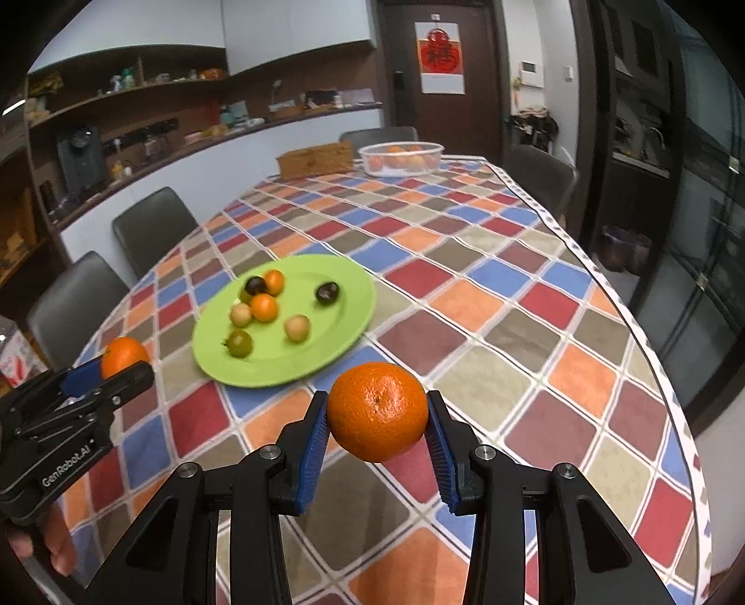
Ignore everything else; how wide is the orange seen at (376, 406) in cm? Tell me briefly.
The orange seen at (376, 406) is roughly 4.0 cm across.
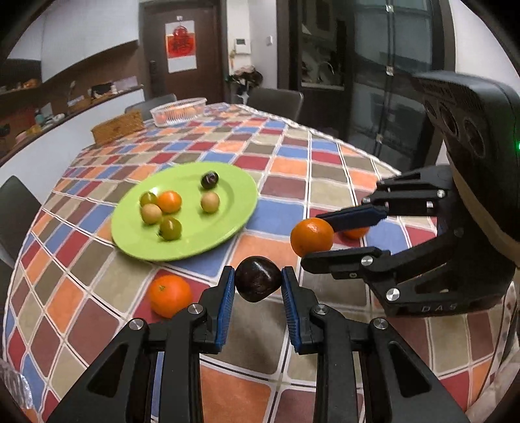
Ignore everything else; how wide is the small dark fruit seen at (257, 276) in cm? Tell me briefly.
The small dark fruit seen at (257, 276) is roughly 2.8 cm across.
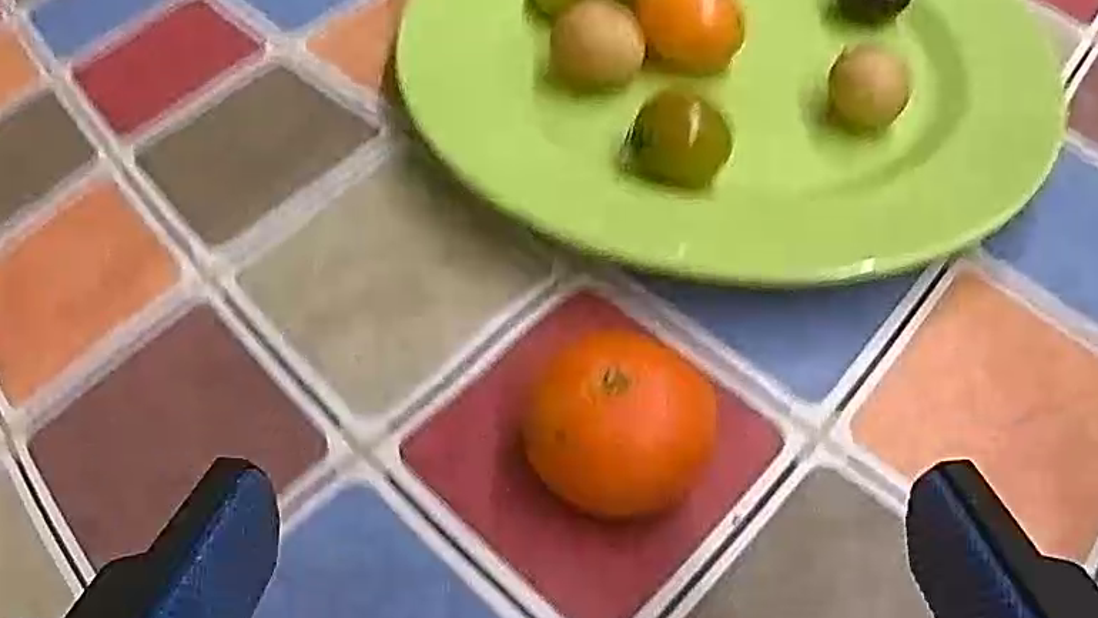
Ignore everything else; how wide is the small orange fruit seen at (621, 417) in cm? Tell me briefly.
The small orange fruit seen at (621, 417) is roughly 4.0 cm across.
